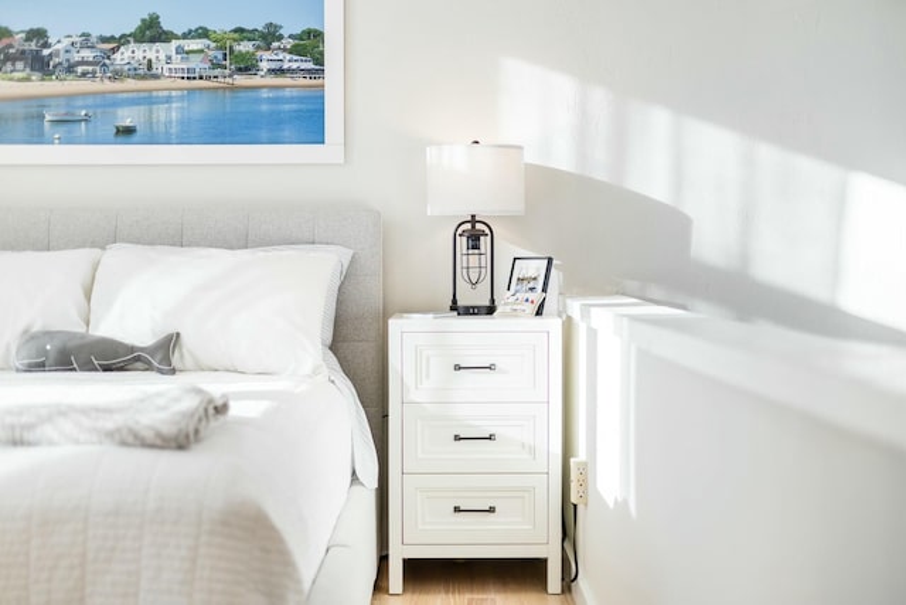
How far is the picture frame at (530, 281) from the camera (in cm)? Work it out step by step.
Edge pixels: (548, 256), (536, 315)
True span ~ 20.2 cm
Apparent span = sqrt((548 - 536)**2 + (315 - 256)**2) = 60 px
Focal length ~ 920 px
Depth = focal length * true span / apparent span = 920 * 20.2 / 60 = 309.7 cm
